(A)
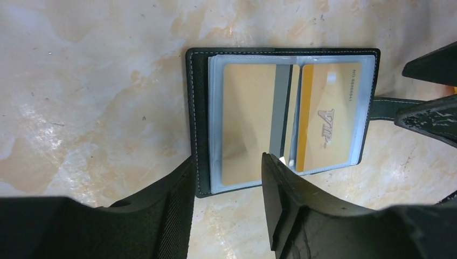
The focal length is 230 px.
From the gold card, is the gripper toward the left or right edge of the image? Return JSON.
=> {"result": "left"}
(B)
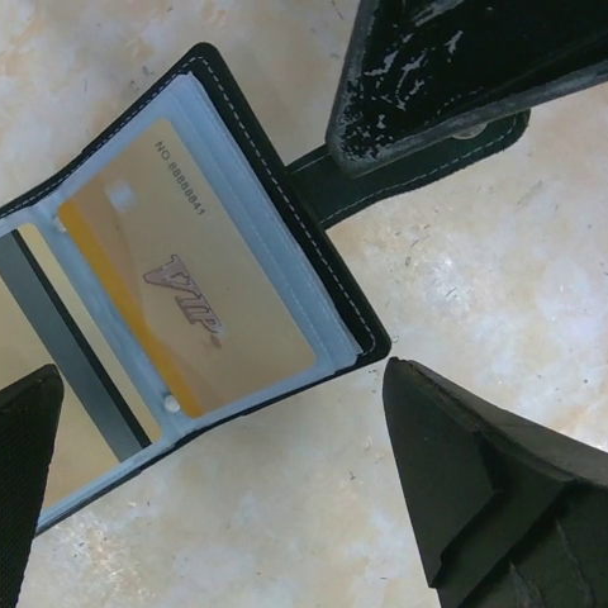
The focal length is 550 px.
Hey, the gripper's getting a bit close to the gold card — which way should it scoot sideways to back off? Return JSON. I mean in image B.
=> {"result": "right"}
